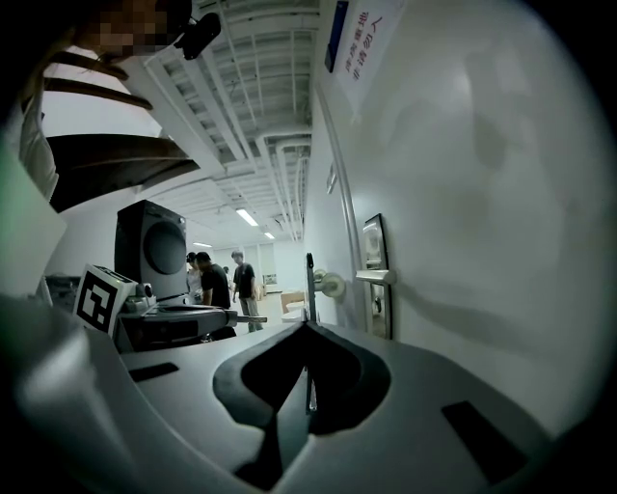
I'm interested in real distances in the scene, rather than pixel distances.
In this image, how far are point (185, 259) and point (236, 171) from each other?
1252 millimetres

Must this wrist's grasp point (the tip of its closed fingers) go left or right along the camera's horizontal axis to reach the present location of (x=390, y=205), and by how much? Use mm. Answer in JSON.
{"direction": "right", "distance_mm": 167}

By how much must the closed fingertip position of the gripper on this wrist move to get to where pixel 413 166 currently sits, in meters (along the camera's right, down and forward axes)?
(0.168, -0.181, 0.067)

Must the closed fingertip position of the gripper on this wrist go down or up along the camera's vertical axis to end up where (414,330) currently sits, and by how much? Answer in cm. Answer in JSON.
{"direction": "down", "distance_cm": 8.7}

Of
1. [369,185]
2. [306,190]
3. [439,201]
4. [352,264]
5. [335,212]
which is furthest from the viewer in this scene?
[306,190]

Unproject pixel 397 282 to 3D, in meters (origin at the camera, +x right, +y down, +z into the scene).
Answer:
(0.177, 0.062, 0.254)

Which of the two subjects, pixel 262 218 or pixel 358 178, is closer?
pixel 358 178

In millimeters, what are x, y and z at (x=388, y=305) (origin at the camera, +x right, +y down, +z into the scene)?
(175, 117, 275)

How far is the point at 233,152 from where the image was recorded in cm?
129.0

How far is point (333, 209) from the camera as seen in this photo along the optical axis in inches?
31.22

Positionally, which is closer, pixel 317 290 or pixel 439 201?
pixel 439 201

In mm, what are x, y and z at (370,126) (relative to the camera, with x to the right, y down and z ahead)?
(141, -273, 249)

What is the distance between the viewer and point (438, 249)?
15.6 cm

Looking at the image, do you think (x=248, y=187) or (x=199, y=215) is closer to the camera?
(x=248, y=187)

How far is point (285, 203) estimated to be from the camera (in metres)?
2.708

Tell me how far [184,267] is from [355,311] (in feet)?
5.369

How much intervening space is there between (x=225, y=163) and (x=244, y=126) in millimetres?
514

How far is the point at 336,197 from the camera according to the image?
0.692m

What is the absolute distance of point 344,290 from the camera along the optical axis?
720 millimetres

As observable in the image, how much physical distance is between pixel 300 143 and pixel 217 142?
103.1 centimetres

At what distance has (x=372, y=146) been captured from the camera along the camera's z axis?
263 mm

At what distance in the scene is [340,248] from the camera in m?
0.728

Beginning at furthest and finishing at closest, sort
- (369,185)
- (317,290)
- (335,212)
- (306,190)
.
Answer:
(306,190) → (335,212) → (317,290) → (369,185)

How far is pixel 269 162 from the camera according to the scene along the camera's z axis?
4.818ft

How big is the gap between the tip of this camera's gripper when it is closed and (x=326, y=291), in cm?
60.9

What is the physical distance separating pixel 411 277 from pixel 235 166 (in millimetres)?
2059

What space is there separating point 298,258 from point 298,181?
96.60 inches
